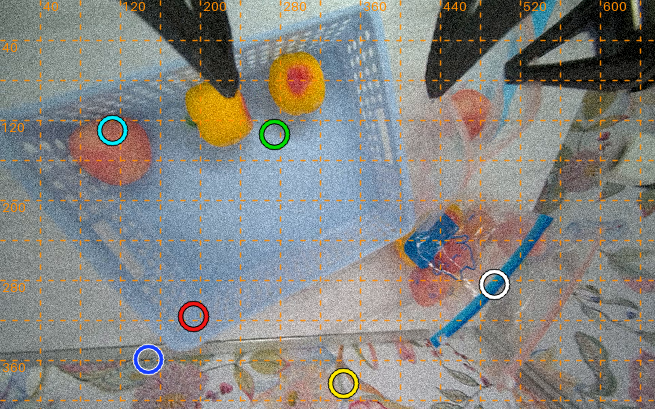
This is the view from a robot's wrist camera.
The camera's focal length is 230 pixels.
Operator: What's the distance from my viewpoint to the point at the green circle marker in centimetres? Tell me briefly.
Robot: Depth: 30.3 centimetres.
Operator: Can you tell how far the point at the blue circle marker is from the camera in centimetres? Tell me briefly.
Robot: 36.3 centimetres.
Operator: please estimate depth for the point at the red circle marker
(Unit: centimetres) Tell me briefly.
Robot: It's 29.1 centimetres away.
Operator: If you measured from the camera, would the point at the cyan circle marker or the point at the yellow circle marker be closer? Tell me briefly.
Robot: The point at the cyan circle marker, by the look of it.
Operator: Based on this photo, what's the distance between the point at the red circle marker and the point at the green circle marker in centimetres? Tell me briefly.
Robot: 24.1 centimetres
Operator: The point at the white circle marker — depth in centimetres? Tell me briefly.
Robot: That's 33.3 centimetres.
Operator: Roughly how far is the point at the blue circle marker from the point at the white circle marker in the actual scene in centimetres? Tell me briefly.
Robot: It comes to 54.3 centimetres.
